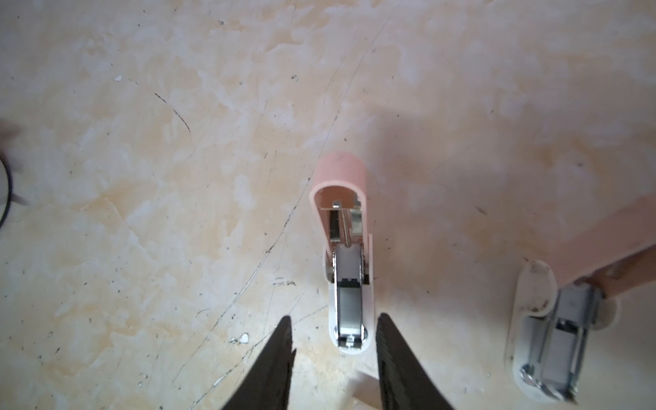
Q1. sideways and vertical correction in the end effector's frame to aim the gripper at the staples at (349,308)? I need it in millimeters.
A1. right: 11 millimeters, down: 21 millimeters

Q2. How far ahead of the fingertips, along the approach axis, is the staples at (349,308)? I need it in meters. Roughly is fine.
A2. about 0.03 meters

